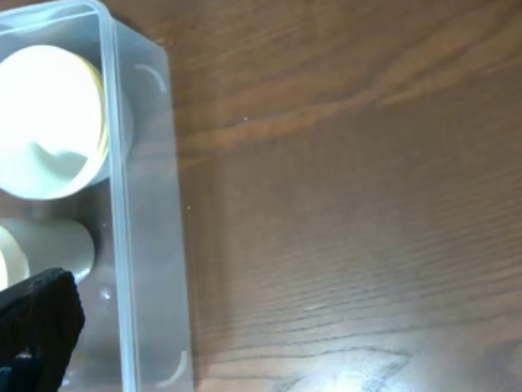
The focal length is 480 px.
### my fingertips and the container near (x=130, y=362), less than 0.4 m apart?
yes

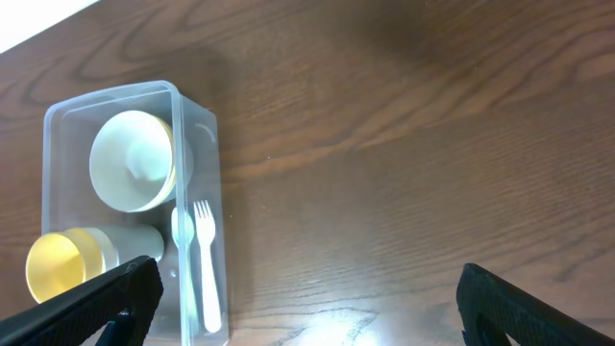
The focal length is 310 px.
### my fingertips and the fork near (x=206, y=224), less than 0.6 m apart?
yes

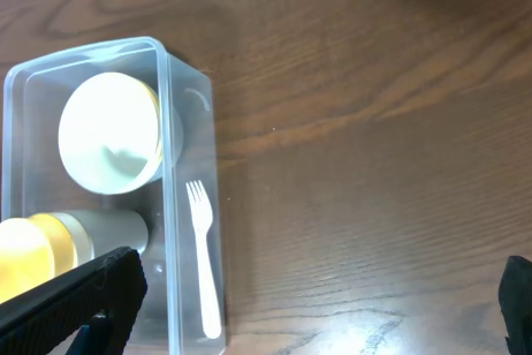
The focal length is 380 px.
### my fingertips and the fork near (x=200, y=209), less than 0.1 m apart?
no

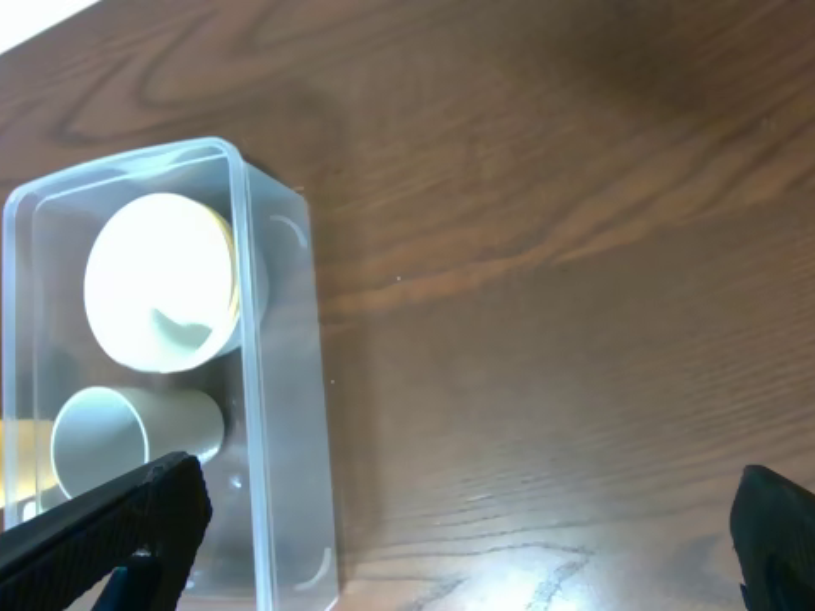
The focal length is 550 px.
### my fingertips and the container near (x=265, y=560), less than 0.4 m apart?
yes

